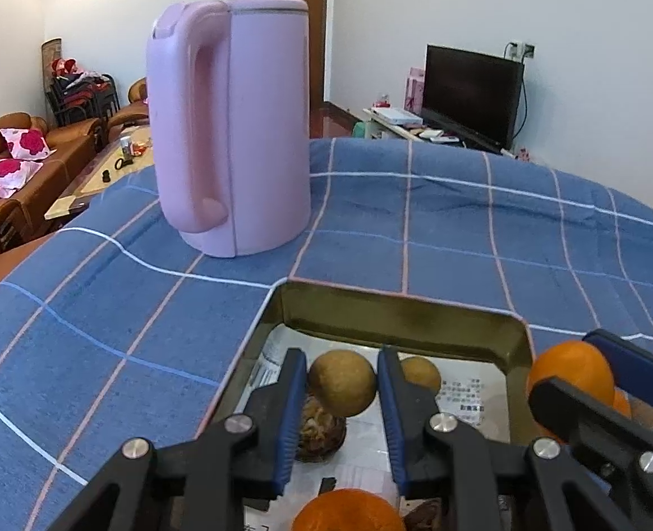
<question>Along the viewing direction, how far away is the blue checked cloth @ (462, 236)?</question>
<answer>Approximately 320 mm</answer>
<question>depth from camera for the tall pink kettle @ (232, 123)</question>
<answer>Approximately 228 mm</answer>
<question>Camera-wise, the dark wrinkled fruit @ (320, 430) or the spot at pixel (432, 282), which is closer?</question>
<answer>The dark wrinkled fruit @ (320, 430)</answer>
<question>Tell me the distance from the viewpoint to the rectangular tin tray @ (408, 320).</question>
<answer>Approximately 198 mm</answer>
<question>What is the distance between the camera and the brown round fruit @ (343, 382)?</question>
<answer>Approximately 112 mm</answer>
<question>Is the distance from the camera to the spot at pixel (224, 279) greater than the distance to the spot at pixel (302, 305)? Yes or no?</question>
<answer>Yes</answer>
